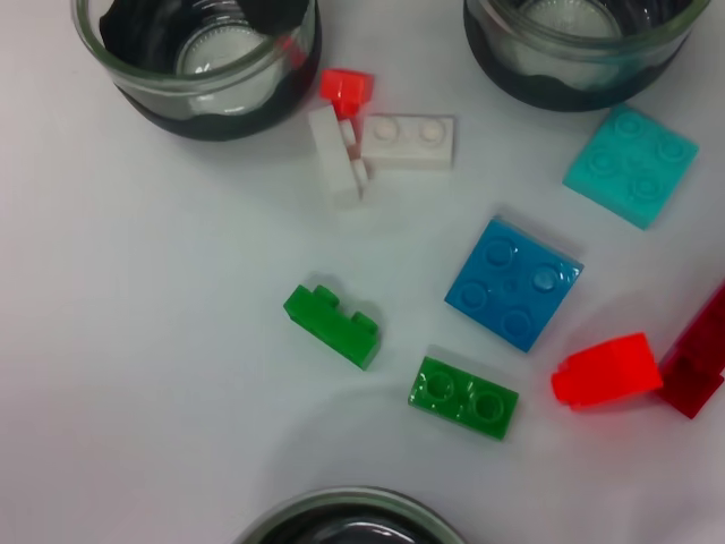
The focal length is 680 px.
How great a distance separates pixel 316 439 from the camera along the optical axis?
21.7cm

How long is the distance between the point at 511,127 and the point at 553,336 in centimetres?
7.5

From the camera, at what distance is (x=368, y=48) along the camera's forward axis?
0.837 feet

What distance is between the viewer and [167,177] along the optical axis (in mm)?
247

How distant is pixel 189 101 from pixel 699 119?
17.0cm

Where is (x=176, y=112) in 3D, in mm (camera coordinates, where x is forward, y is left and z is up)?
(221, 62, 52)

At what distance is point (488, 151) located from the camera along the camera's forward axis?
24.0 centimetres

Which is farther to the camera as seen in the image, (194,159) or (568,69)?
(194,159)

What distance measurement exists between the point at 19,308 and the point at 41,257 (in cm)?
1.9

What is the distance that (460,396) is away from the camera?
0.208 metres

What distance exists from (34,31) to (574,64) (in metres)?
0.204

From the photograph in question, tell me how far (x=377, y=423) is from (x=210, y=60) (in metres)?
0.148

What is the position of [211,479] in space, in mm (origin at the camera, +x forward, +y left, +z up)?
(215, 49, -64)

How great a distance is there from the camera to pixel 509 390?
0.208 metres

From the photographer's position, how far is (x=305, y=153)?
24.5 centimetres

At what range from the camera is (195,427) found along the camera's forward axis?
22.0 centimetres

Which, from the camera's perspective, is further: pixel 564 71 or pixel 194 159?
pixel 194 159

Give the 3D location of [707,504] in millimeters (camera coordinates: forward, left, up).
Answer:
(203, -99, -67)

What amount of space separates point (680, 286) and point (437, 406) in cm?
8.8

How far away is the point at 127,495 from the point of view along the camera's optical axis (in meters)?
0.216
